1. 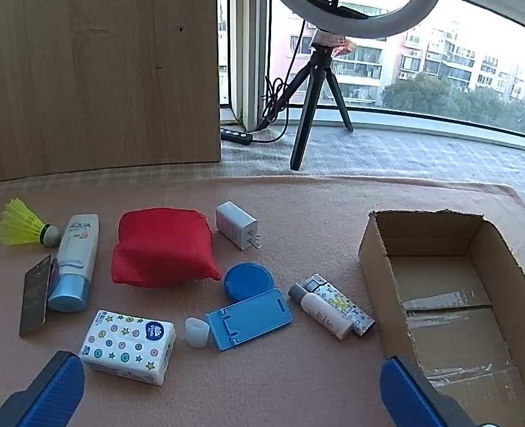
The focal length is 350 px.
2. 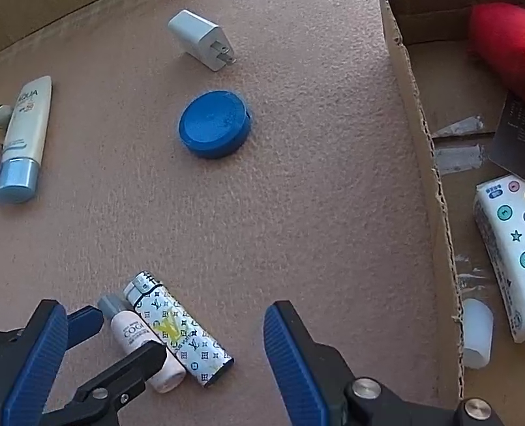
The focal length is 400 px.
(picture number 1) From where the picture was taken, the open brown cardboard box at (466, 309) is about 33.7 cm away.
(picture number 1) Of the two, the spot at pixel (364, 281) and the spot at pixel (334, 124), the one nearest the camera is the spot at pixel (364, 281).
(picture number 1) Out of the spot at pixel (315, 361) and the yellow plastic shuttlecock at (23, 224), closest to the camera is the spot at pixel (315, 361).
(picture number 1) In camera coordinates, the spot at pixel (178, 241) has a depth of 33.4 cm.
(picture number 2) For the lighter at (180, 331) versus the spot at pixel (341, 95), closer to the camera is the lighter at (180, 331).
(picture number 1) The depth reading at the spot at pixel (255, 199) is 46.9 cm.
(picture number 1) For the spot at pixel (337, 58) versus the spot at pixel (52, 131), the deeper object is the spot at pixel (337, 58).
